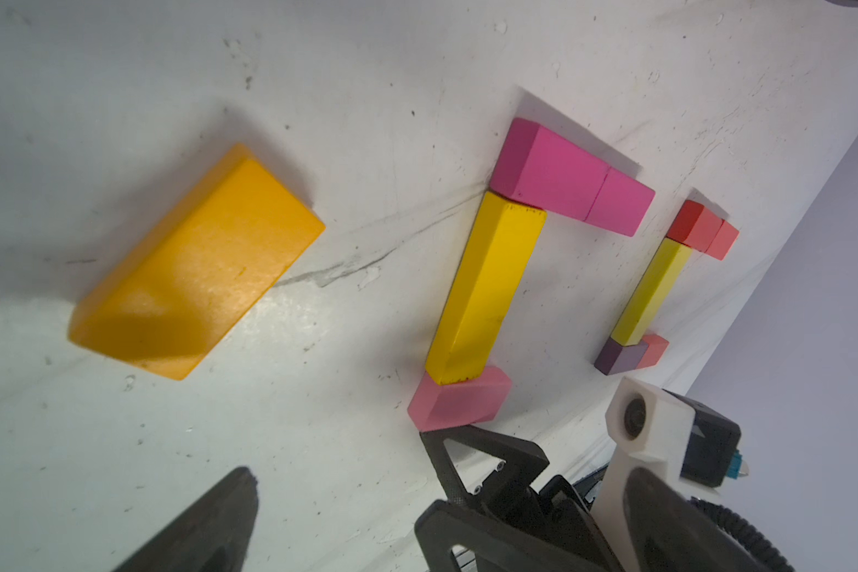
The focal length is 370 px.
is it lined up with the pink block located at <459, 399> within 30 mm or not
nope
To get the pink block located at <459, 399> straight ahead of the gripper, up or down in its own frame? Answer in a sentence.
To aim directly at the pink block located at <459, 399>, the end effector must shift, in its own frame, down.
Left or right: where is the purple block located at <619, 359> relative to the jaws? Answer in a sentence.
To grasp the purple block located at <619, 359>, the jaws have to slide right.
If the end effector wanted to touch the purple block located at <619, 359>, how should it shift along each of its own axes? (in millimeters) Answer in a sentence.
The fingertips will meet the purple block located at <619, 359> after a gripper-frame move of 150 mm to the right, 113 mm down and 192 mm forward.
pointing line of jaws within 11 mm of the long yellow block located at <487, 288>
nope
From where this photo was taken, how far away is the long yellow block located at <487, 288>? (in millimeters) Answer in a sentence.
In this image, the depth of the long yellow block located at <487, 288> is roughly 170 mm.
